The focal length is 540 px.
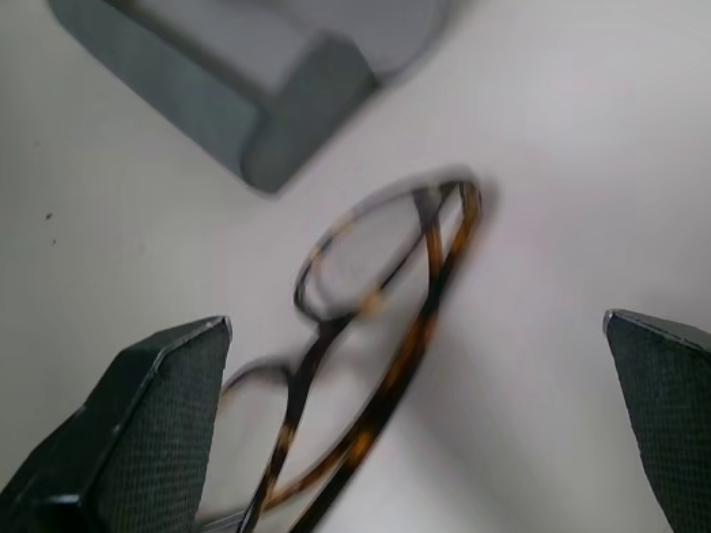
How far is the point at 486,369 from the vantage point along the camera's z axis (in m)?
0.13

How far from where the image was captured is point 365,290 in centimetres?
15.5

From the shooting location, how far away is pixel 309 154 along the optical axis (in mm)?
188

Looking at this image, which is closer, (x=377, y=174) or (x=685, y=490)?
(x=685, y=490)

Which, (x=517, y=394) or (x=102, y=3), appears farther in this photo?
(x=102, y=3)

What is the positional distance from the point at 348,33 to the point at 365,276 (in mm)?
105

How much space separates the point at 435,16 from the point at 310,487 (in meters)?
0.16

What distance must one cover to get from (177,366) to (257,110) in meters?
0.11

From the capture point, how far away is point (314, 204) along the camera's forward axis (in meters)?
0.18

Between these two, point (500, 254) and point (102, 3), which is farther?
point (102, 3)

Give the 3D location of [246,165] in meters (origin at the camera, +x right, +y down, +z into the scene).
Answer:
(-0.035, -0.033, 0.176)

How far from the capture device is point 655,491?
82 mm

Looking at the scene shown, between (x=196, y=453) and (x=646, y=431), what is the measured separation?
0.236ft

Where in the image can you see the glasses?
(362,317)

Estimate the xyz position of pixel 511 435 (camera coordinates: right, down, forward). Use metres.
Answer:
(0.037, 0.040, 0.123)

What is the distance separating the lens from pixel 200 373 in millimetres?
86

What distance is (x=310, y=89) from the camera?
0.18 m

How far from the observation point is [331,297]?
158mm
